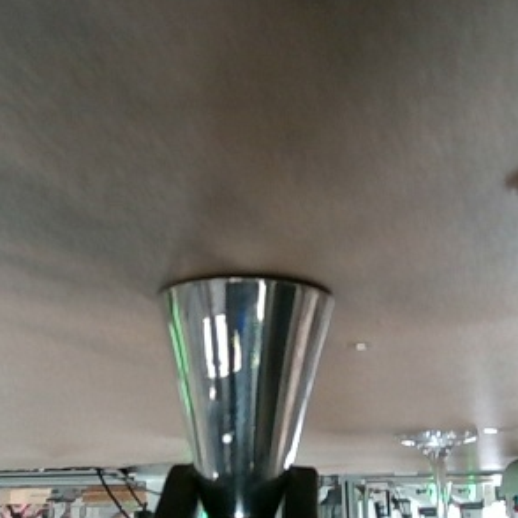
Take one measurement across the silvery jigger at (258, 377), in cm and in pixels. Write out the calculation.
Real size ≈ 4.3 cm
Opposite edges: (246, 276), (271, 479)
Size in the image = √((271 − 246)² + (479 − 276)²) = 205 px
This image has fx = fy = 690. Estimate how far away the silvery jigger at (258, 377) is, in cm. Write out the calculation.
Distance from the camera = focal length × real size ÷ size in the image = 690 × 4.3 ÷ 205 = 14.5 cm
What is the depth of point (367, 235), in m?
0.122
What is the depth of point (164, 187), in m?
0.101
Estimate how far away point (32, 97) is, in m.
0.078
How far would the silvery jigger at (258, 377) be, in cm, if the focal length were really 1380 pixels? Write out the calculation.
Distance from the camera = focal length × real size ÷ size in the image = 1380 × 4.3 ÷ 205 = 28.9 cm
